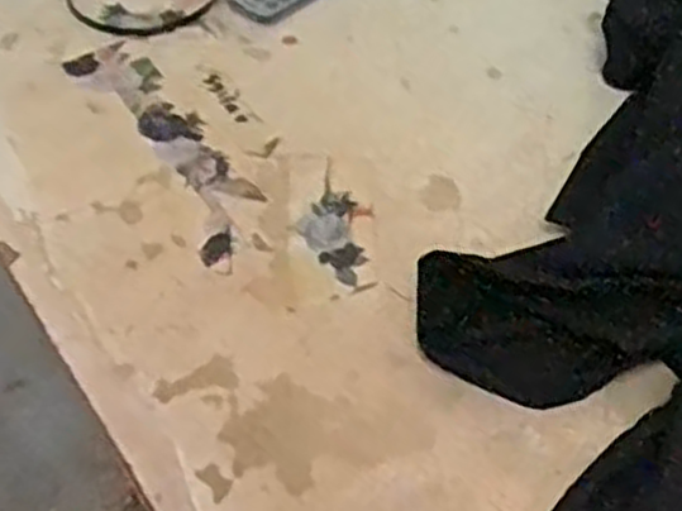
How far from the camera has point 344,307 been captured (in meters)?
0.48

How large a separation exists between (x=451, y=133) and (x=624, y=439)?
8.61 inches

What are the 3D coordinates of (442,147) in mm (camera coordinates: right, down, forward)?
(57, -60, 550)

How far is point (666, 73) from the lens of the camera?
1.740ft

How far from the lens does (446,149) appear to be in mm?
549

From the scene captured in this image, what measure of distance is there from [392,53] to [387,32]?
20mm

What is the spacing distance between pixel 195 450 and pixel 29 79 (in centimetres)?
28.0

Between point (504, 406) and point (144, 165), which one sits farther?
point (144, 165)

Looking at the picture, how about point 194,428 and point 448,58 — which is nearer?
point 194,428

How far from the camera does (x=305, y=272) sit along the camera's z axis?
1.618 ft

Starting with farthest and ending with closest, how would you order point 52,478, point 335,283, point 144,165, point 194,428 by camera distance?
point 52,478 → point 144,165 → point 335,283 → point 194,428

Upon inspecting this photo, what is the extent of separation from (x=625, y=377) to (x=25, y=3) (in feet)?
1.41

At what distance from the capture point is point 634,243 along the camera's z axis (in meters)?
0.47

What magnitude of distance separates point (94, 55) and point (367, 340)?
0.26 m

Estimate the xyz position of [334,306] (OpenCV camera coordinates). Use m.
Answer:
(-0.003, 0.026, 0.483)

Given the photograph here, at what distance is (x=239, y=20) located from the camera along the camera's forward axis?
0.62 meters

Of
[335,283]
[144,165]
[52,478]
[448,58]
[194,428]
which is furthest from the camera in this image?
[52,478]

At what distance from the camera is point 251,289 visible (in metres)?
0.49

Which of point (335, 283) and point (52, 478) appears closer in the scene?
point (335, 283)

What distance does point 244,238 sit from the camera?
0.51 meters

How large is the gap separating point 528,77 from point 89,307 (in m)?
0.29

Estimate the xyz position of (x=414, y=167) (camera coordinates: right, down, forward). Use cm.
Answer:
(4.1, -4.8, 54.0)

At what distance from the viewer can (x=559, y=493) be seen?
40.5cm
